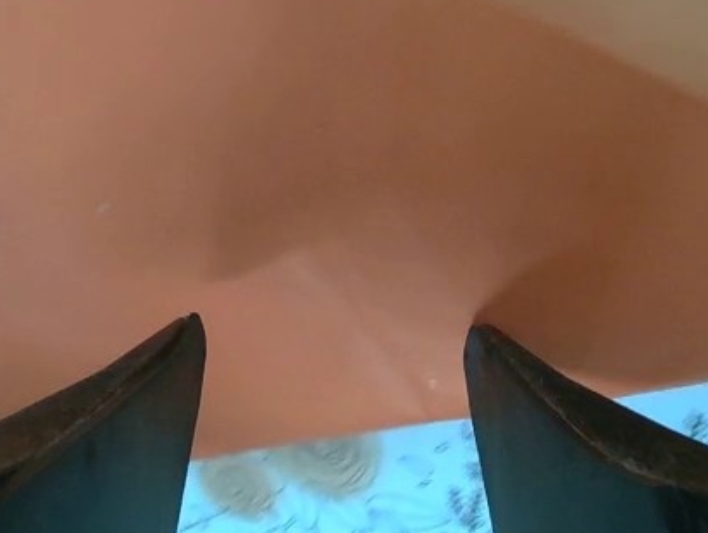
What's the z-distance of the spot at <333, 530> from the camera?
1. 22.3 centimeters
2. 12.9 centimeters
1.

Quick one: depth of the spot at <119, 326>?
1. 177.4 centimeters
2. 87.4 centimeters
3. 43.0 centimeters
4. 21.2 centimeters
4.

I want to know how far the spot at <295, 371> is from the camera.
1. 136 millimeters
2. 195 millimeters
2.

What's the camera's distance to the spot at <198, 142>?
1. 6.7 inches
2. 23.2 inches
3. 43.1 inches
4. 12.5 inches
1.

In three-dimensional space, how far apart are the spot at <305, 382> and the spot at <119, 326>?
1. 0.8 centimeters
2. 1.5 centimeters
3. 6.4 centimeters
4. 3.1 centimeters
3.

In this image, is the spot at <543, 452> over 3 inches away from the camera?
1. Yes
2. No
1.

